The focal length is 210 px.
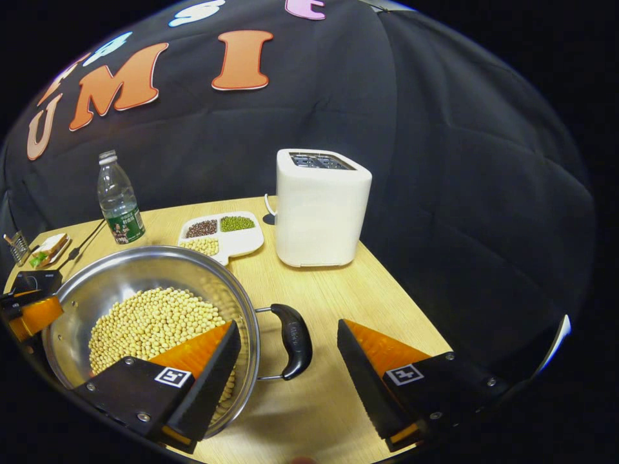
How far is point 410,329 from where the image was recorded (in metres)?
0.199

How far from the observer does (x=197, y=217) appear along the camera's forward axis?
0.433 meters

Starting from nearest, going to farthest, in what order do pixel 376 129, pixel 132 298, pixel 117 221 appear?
pixel 132 298 < pixel 117 221 < pixel 376 129

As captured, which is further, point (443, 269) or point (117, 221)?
point (443, 269)

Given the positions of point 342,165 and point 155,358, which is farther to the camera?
point 342,165

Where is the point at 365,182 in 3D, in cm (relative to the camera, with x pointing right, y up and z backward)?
(6.9, 6.8, -23.8)

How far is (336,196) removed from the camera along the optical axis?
0.239 metres

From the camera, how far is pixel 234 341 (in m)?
0.114

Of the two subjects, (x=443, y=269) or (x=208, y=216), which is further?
(x=443, y=269)

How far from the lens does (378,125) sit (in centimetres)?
60.2

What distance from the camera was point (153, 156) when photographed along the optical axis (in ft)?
1.383

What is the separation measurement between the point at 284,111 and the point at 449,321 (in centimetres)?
90.4

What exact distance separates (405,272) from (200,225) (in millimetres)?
668

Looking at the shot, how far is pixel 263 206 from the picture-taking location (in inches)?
19.74

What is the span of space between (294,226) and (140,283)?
223 mm

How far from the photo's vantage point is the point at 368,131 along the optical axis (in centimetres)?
60.8

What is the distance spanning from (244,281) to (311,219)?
0.132m

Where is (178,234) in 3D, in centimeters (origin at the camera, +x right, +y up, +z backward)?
(-26.6, -0.4, -35.9)

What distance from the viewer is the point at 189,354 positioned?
3.21 inches

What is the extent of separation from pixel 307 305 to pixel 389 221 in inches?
22.83

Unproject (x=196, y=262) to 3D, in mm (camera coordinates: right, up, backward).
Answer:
(-118, -36, -191)

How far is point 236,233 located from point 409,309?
1.010 feet

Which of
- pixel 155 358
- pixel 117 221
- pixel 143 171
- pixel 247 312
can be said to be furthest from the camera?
pixel 143 171
